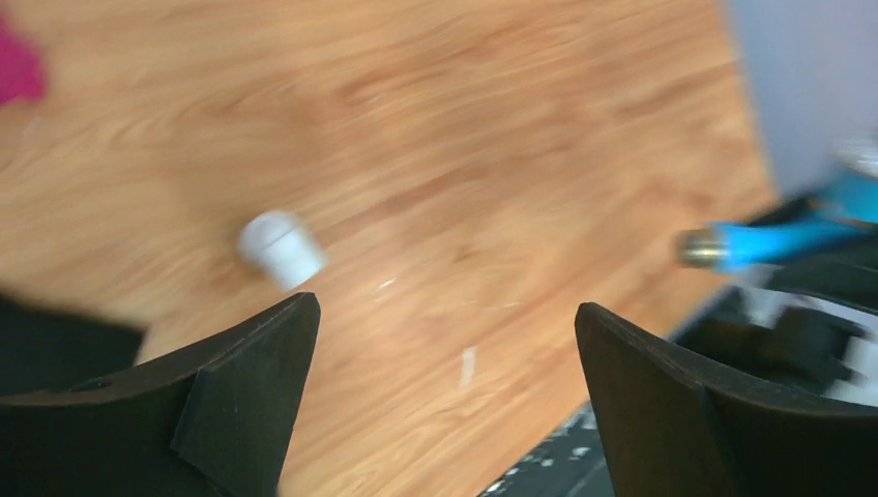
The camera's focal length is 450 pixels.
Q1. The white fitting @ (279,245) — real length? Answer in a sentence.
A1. It's 2.1 inches long.

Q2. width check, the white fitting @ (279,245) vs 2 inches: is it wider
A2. Nope

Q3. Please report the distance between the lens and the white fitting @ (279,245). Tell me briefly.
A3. Estimated at 10.9 inches.

